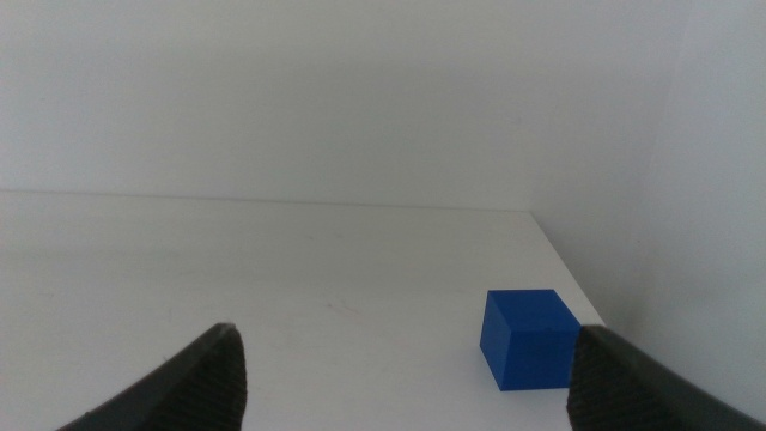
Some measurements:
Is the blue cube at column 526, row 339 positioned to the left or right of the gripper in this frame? Right
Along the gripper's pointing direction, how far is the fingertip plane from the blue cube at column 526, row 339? 8.1in
